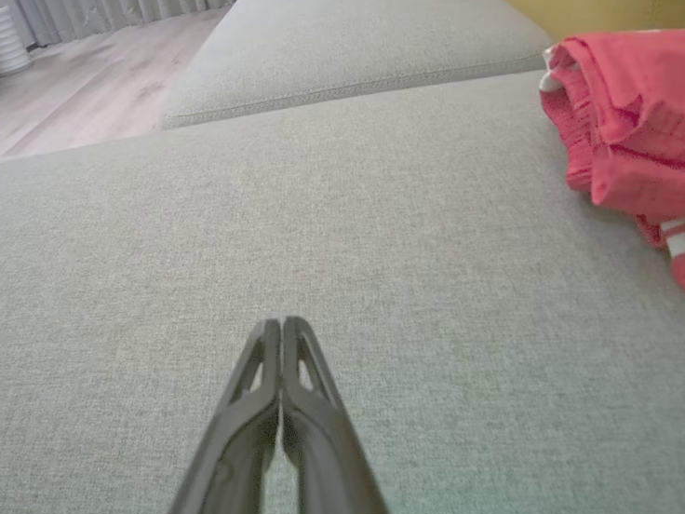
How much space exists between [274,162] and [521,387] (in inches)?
8.77

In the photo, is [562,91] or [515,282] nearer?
[515,282]

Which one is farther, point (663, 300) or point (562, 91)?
point (562, 91)

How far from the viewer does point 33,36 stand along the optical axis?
3403mm

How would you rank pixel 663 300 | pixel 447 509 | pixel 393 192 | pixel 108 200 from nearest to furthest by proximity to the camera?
pixel 447 509
pixel 663 300
pixel 393 192
pixel 108 200

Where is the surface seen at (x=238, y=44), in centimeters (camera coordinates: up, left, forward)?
(33.2, 16.3, 72.8)

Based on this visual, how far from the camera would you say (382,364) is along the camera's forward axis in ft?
0.63

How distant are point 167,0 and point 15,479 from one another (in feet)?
12.89

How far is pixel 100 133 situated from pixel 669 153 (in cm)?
179.8

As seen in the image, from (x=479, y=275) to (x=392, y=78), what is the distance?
1.440 ft

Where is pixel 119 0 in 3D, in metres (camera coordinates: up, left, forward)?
(1.912, 1.649, 3.331)

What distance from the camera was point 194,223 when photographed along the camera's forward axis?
278 millimetres

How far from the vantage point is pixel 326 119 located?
39.4cm

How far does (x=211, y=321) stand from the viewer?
0.703 feet

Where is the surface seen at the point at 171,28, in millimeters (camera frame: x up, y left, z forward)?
(1529, 1139, 3045)

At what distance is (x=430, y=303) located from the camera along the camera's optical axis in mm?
213

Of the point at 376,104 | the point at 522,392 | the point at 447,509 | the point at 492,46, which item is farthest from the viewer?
the point at 492,46

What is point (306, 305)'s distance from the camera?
0.22 metres

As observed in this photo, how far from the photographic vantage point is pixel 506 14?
0.70 meters

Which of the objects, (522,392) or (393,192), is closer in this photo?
(522,392)

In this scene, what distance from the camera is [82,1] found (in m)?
3.31

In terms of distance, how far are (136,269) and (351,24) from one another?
1.895 ft

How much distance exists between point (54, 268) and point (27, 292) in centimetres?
2.2
